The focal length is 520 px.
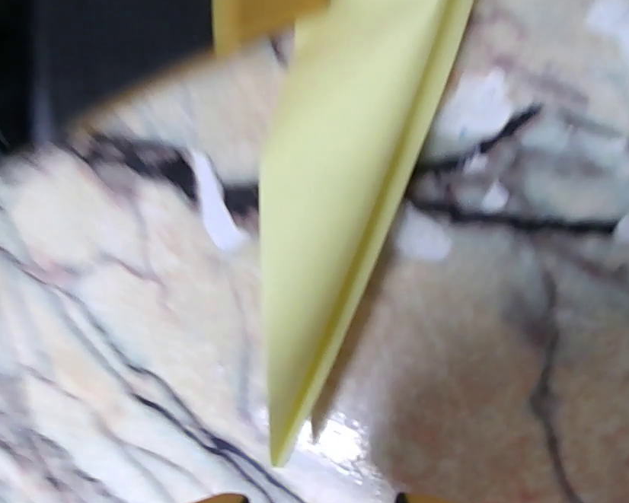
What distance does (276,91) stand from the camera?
12.9 cm

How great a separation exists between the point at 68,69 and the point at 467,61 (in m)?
0.082

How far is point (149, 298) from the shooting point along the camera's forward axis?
152 millimetres

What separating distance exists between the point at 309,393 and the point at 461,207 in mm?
54

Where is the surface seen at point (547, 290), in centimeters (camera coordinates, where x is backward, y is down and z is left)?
(-9.7, 0.8, -4.7)

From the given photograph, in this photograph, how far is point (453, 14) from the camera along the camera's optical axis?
0.095 meters

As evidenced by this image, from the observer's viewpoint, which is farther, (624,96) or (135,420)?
(135,420)

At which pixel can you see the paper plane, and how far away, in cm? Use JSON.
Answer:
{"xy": [360, 133], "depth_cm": 10.2}

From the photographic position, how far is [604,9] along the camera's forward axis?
0.088 m

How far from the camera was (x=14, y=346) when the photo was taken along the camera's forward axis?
201 millimetres

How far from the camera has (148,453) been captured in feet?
0.508

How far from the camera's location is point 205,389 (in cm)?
14.1

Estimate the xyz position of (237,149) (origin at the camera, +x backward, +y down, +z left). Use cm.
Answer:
(-13.5, -2.7, 2.1)

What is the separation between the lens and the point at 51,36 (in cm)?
7.1

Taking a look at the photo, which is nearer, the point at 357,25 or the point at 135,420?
the point at 357,25

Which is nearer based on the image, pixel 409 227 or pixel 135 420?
pixel 409 227

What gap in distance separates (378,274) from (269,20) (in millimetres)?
60

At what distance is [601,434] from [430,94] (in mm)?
81
